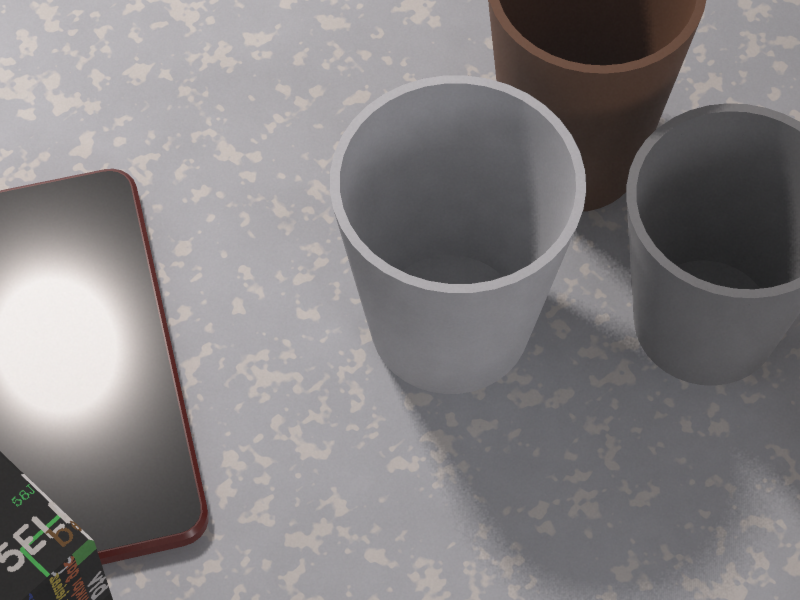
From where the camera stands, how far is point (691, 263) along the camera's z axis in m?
0.711

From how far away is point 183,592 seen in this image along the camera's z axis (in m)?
0.657

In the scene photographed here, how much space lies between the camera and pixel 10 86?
2.458 feet

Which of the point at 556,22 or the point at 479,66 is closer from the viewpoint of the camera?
the point at 556,22

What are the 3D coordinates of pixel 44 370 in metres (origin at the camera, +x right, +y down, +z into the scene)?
(-0.117, 0.023, 0.685)

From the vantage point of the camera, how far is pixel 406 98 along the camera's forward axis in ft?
2.108

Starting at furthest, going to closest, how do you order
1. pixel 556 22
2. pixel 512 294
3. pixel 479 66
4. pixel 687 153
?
pixel 479 66 > pixel 556 22 > pixel 687 153 > pixel 512 294

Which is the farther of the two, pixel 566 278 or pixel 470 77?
pixel 566 278

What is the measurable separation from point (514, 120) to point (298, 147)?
0.114 metres

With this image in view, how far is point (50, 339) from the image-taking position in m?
0.691

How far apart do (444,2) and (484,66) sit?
0.105 feet

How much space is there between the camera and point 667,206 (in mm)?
679

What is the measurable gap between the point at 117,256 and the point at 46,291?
0.087 feet

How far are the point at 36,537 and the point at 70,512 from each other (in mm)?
176

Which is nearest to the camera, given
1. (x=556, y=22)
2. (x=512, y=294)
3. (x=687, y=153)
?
(x=512, y=294)

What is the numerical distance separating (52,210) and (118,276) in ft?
0.116

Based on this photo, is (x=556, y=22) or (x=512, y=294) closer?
(x=512, y=294)

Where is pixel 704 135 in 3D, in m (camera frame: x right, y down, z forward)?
(0.096, -0.052, 0.658)

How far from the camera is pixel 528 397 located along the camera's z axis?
0.691 metres

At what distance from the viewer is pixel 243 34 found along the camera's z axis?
0.761 meters

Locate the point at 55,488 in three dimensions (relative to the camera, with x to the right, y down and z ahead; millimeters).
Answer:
(-110, 60, 665)

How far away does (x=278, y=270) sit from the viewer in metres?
0.713

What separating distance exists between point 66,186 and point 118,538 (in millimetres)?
133
